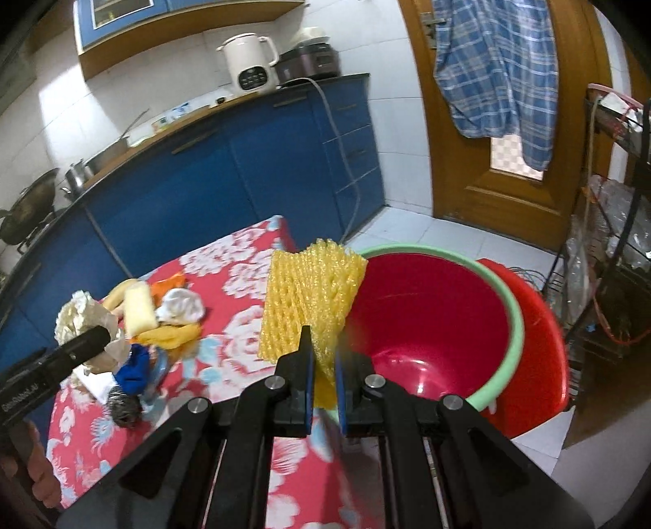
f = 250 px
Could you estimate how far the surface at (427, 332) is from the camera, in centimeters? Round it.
Roughly 40 centimeters.
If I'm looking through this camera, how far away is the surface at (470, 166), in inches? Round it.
About 37 inches.
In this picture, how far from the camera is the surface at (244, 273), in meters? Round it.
Roughly 0.36 meters.
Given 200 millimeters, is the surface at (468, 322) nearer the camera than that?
no
